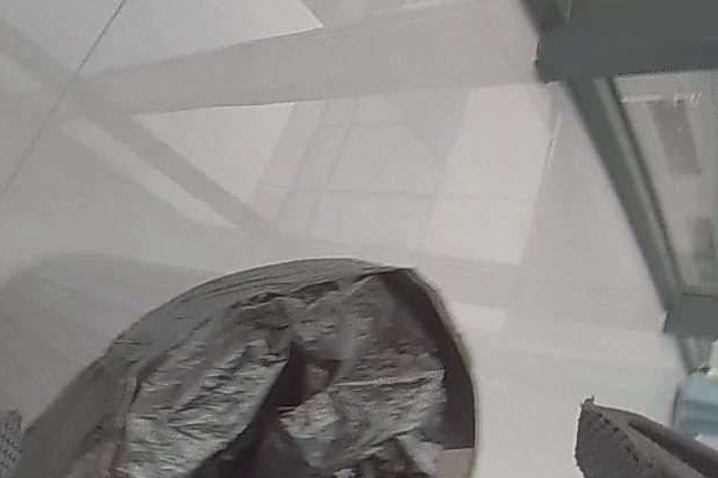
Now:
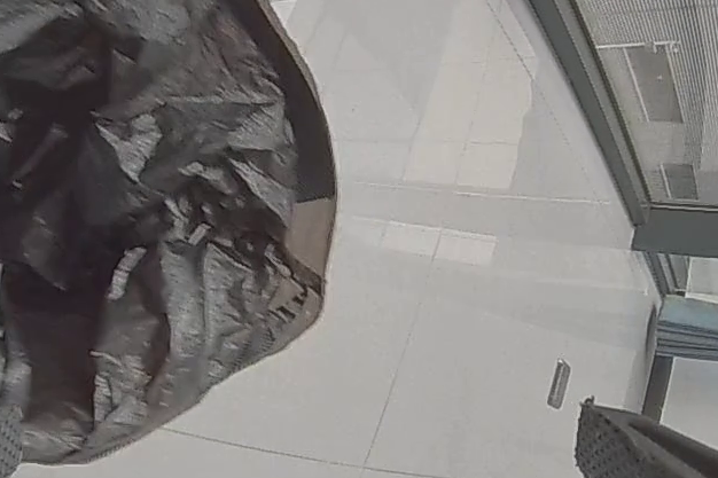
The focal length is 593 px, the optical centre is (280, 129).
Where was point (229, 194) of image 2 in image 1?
[391, 460]
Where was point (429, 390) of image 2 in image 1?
hidden
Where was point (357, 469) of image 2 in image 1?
out of view
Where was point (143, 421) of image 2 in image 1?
out of view
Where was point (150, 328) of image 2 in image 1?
out of view
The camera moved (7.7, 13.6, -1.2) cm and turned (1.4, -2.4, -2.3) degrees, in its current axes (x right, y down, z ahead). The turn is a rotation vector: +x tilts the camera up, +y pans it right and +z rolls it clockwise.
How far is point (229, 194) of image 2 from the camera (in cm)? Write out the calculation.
In image 1: (391, 460)
Lens distortion: too large to triangulate
Estimated depth ≈ 26.7 cm
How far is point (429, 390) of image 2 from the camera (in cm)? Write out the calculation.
In image 1: hidden, so can't triangulate
Estimated depth ≈ 83.5 cm
